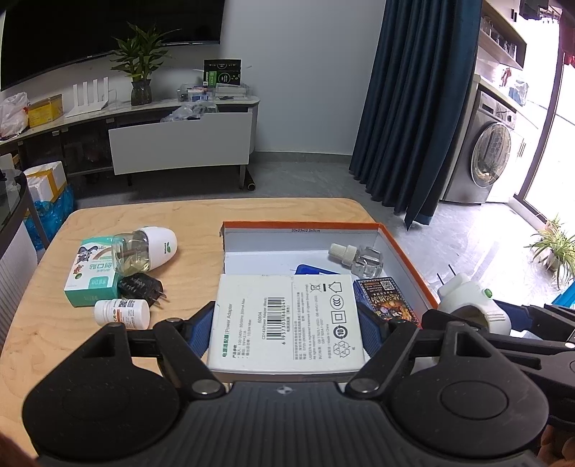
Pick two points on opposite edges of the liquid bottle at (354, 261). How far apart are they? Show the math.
Actual span: about 3.6 cm
Opposite edges: (354, 274), (356, 247)
Apparent span = sqrt((356 - 354)^2 + (274 - 247)^2) = 27 px
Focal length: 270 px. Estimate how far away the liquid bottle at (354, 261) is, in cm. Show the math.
Depth = focal length * actual span / apparent span = 270 * 3.6 / 27 = 36.0 cm
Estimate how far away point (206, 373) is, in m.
0.065
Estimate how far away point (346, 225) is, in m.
0.365
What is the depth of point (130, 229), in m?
0.376
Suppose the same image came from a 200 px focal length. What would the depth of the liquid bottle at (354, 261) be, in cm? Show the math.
Depth = focal length * actual span / apparent span = 200 * 3.6 / 27 = 26.7 cm
